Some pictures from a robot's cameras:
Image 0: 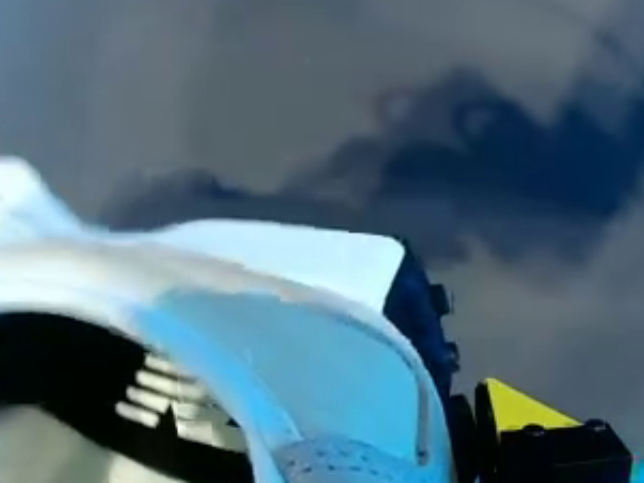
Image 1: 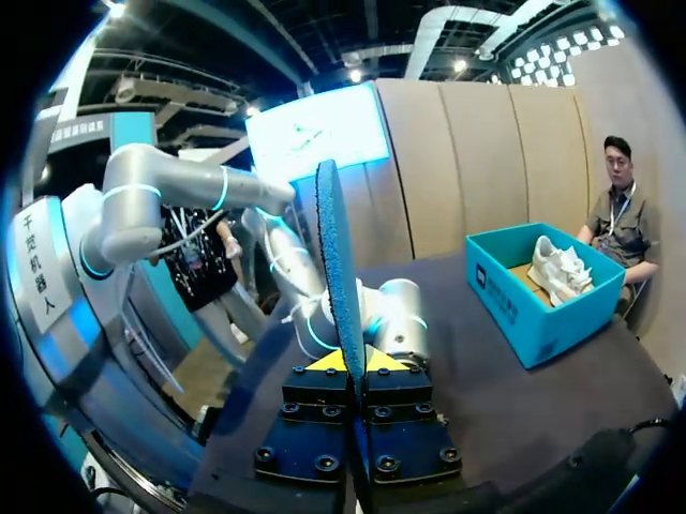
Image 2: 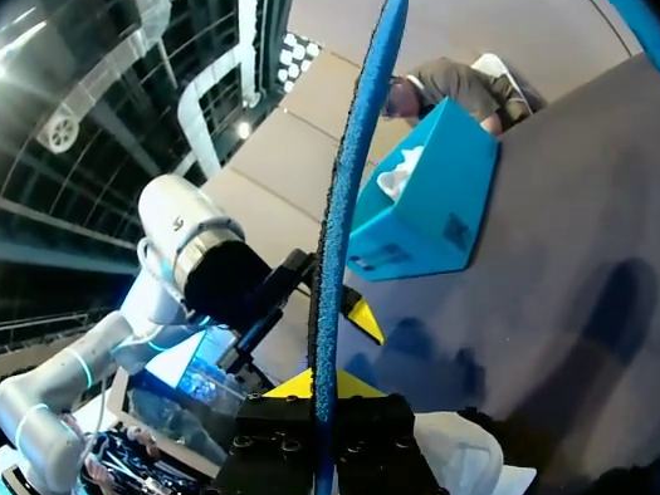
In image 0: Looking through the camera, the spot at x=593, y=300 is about 0.320 m away.
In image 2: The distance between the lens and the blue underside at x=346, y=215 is 0.068 m.
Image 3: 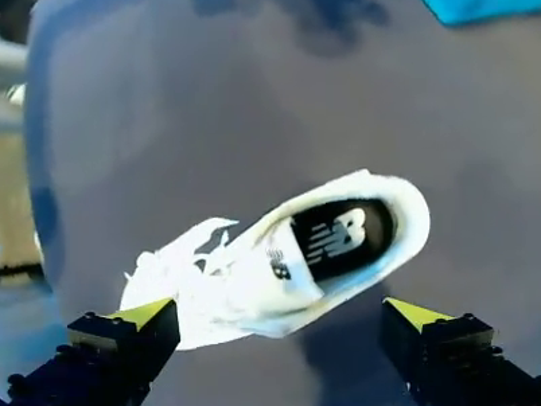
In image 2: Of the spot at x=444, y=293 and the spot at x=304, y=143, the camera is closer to the spot at x=444, y=293.
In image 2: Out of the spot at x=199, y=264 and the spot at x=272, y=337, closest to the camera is the spot at x=199, y=264.
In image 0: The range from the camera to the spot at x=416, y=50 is 0.329 m.
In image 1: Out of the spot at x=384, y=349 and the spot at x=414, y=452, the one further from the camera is the spot at x=384, y=349.
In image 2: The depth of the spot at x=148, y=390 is 1.686 m.
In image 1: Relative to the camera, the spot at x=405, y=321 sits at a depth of 0.370 m.
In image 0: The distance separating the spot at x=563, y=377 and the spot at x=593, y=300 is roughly 0.072 m.
